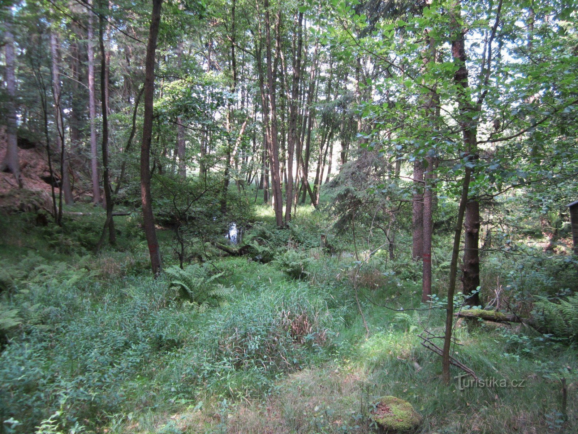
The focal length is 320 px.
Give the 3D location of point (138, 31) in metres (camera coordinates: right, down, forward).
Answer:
(-4.17, -5.11, 8.91)

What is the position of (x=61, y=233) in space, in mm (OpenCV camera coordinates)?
(-7404, 546, 10492)

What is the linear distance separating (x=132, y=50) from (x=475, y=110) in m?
12.0

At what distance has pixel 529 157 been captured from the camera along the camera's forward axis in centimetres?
326

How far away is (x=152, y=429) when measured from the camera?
3227mm

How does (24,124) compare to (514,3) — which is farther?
(24,124)

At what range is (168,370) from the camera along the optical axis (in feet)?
13.8

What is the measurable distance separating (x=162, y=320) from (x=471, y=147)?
5.07m

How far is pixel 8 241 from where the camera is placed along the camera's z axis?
8.76m

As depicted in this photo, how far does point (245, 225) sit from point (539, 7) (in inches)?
460

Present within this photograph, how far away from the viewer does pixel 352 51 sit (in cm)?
358

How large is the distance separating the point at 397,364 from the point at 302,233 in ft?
32.9

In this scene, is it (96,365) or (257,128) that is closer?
(96,365)

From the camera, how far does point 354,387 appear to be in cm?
379

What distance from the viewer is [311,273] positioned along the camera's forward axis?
27.3ft

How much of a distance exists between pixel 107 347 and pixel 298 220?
44.4 feet

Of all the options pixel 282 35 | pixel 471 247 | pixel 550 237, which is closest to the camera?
pixel 471 247

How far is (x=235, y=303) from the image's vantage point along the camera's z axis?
19.6ft

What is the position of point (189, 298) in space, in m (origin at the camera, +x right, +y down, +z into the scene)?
(-2.08, 1.69, 6.73)

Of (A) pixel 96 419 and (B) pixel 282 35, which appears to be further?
(B) pixel 282 35

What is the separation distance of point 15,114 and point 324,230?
1036cm

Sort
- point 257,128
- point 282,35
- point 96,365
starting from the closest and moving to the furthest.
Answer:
point 96,365, point 282,35, point 257,128

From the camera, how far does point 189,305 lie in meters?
6.33
